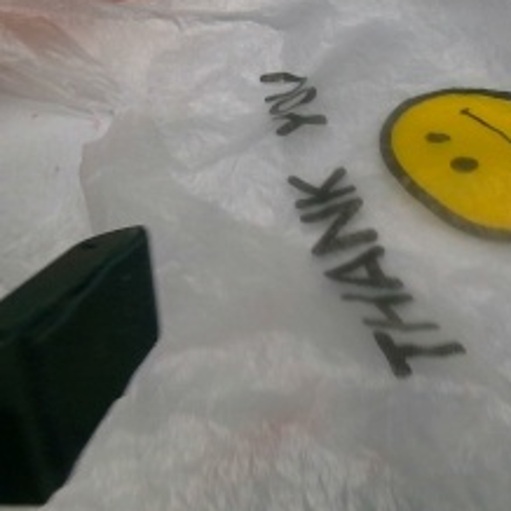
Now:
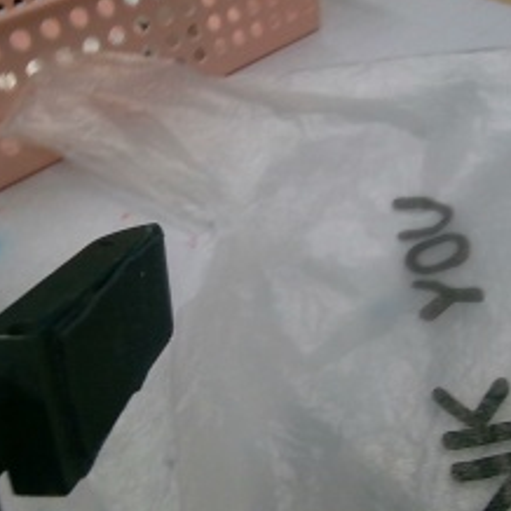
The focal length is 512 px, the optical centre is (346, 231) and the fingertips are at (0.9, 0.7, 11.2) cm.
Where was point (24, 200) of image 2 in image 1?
out of view
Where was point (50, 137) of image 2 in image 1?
out of view
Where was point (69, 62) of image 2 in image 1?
out of view
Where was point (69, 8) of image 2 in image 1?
out of view
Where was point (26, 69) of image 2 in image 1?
out of view
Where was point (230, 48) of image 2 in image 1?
out of view
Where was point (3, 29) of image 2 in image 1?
out of view
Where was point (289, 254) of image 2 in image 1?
[176, 117]
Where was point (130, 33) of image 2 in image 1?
out of view
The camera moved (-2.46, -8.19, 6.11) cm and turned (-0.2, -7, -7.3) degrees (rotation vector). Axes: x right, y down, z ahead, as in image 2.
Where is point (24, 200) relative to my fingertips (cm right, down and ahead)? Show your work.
Match in image 1: out of view, so can't triangulate
Depth by eye ≈ 26.9 cm
Right of the camera ≈ -17.1 cm
Down from the camera ≈ -1.7 cm
Offset = (right, down, depth) - fingertips = (-17.1, -1.7, 26.9) - (0.9, 0.7, 11.2) = (-18.0, -2.4, 15.7) cm
Would the fingertips close on that exact spot? no
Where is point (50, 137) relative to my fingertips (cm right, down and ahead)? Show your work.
Match in image 1: out of view, so can't triangulate
Depth by eye ≈ 26.7 cm
Right of the camera ≈ -15.6 cm
Down from the camera ≈ -5.0 cm
Offset = (right, down, depth) - fingertips = (-15.6, -5.0, 26.7) - (0.9, 0.7, 11.2) = (-16.5, -5.7, 15.5) cm
Would the fingertips close on that exact spot? no
